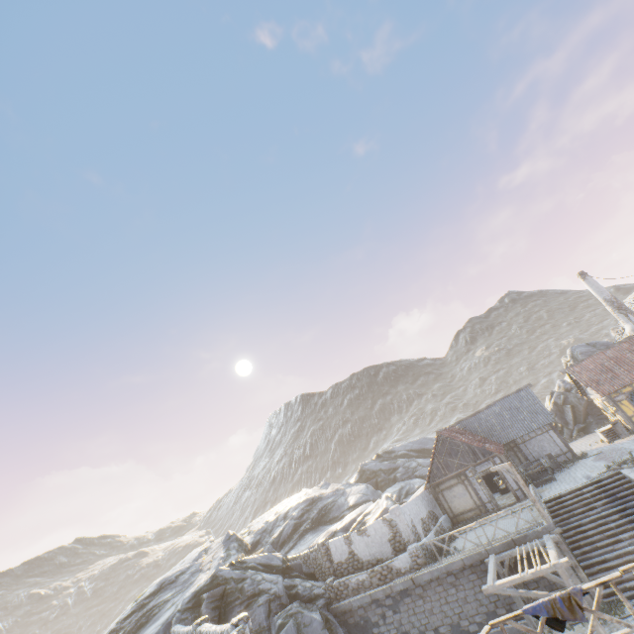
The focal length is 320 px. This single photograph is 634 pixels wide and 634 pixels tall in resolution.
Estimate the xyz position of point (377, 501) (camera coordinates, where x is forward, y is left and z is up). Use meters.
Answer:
(27.70, -5.32, -16.15)

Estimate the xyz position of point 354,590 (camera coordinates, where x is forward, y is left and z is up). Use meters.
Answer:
(19.52, -2.29, -16.86)

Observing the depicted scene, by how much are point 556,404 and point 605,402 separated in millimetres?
9929

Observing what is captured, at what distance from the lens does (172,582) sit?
83.7 ft

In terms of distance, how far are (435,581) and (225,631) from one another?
11.4 metres

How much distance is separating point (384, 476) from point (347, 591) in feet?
70.4

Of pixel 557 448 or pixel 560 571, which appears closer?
pixel 560 571

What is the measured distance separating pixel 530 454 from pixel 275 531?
24274 millimetres

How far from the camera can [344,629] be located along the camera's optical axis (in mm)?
18922

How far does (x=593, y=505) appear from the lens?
1712cm

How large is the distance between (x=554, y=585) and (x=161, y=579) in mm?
28058

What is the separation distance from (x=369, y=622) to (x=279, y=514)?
56.2 feet

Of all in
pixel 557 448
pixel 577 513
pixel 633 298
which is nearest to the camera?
pixel 577 513

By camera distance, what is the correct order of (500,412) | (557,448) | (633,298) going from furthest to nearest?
(633,298) → (500,412) → (557,448)

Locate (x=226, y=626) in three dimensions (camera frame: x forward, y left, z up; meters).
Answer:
(13.02, 3.72, -12.71)

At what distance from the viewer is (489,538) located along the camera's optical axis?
57.8ft

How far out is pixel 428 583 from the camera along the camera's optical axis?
17.6 metres

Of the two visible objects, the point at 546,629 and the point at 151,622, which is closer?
the point at 546,629

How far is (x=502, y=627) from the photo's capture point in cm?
817

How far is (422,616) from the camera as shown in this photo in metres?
17.2

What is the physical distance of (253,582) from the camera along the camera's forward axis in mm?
20281

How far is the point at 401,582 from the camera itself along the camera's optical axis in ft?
59.3

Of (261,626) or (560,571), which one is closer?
(560,571)
